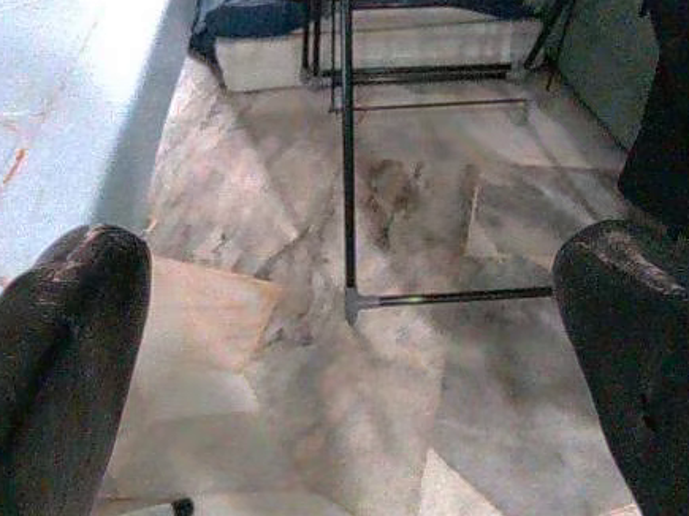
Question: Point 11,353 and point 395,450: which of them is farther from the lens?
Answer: Point 395,450

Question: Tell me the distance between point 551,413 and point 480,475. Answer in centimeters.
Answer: Approx. 15.9 centimeters

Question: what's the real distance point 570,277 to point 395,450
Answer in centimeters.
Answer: Approx. 87.5 centimeters

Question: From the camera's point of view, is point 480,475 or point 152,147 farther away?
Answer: Point 480,475

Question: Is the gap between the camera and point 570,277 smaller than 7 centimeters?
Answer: No

